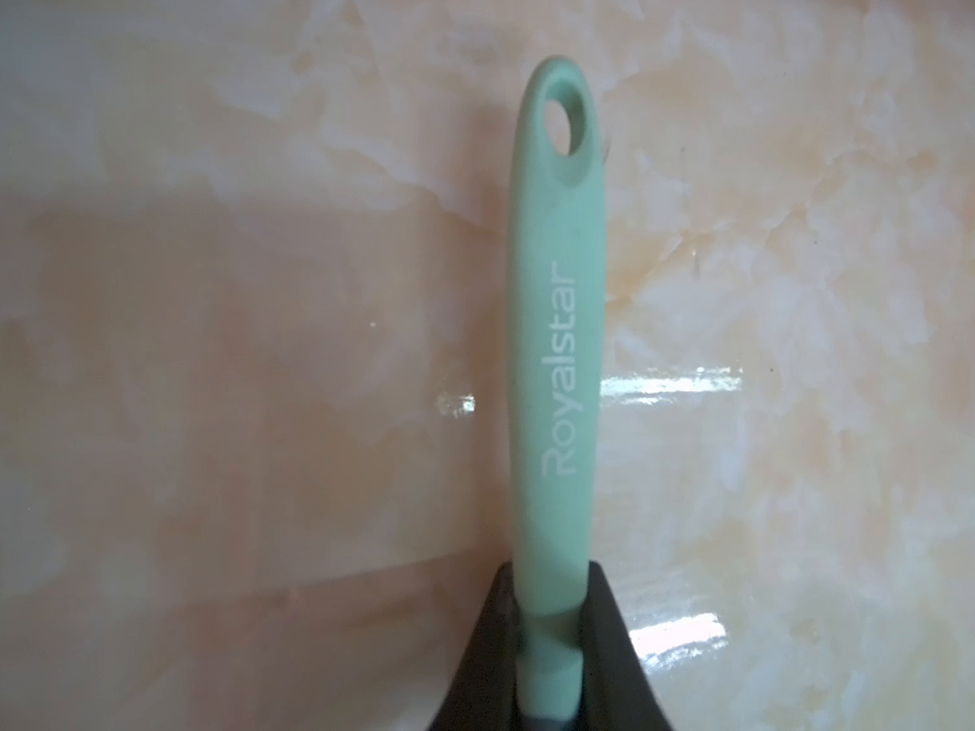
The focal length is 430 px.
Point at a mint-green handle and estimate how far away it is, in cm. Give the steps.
Location: (554, 183)
Endpoints: (509, 388), (599, 388)
Span in pixels = 599 − 509 = 90 px
Actual span ≈ 1.7 cm
Distance = focal length × actual span ÷ span in pixels = 430 × 1.7 ÷ 90 = 8.1 cm
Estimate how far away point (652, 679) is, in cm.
10.9
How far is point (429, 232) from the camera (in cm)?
9.5
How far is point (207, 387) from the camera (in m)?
0.08
